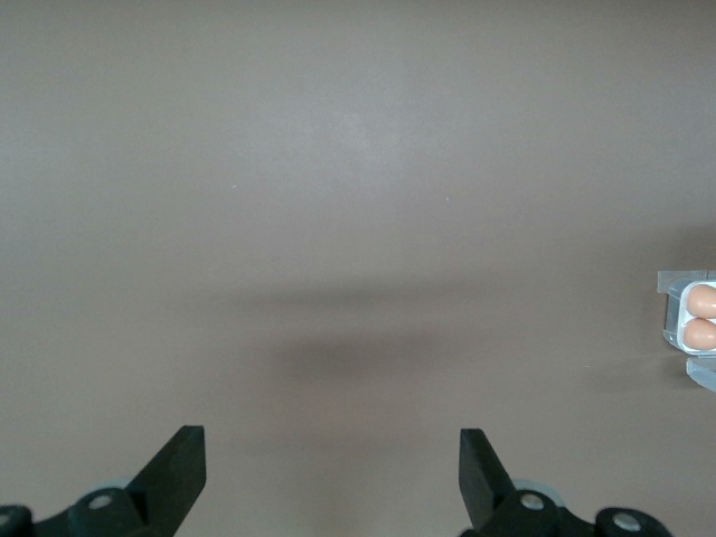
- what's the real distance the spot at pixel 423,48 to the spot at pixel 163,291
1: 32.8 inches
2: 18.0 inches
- 2: 18.0 inches
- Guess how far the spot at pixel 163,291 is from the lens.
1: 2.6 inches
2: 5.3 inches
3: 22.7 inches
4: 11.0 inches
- 3: 22.7 inches
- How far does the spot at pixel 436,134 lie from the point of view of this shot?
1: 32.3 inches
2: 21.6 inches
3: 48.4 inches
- 2: 21.6 inches
